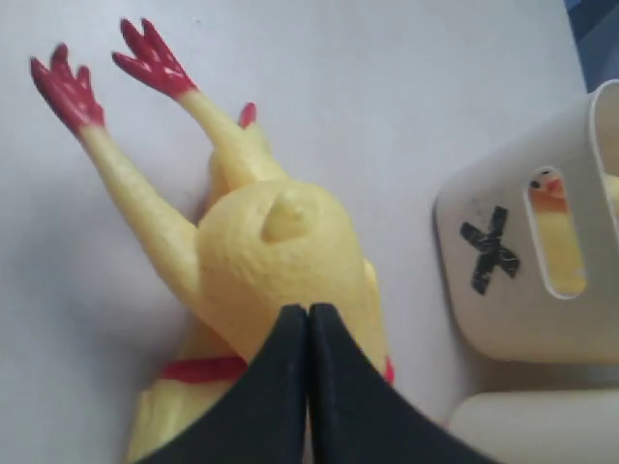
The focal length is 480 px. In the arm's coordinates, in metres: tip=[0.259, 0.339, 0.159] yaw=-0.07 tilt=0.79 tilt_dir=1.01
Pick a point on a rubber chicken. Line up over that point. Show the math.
Rubber chicken: pixel (274, 244)
Going straight down, the gripper lands at: (178, 354)
Offset right in the image ~ 0.016 m
Offset up in the image ~ 0.041 m
Image right, in the arm's axes = (cos(yaw), sin(yaw)) = (cos(-0.07), sin(-0.07)) = (0.998, -0.070)
Image up, in the arm's axes = (-sin(yaw), cos(yaw)) = (0.070, 0.998)
Move = offset right * image right + offset up * image up = 0.016 * (0.998, -0.070) + 0.041 * (0.070, 0.998) = (0.019, 0.040) m
Target = tip + move = (0.259, 0.339) + (0.019, 0.040) = (0.278, 0.379) m
Length of the move = sqrt(0.019**2 + 0.040**2) = 0.044 m
Lined up to begin with (within 0.02 m)? 0.044 >= 0.02, so no
